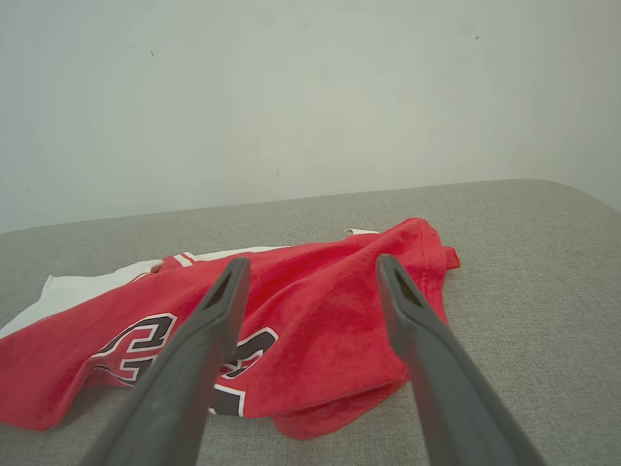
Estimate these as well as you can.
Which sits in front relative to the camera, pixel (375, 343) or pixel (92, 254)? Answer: Pixel (375, 343)
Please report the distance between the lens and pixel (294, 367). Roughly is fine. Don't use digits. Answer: One hundred eighty millimetres
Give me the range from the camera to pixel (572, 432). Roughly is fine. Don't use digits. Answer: One hundred fifty-seven millimetres
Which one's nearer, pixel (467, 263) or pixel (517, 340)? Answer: Pixel (517, 340)
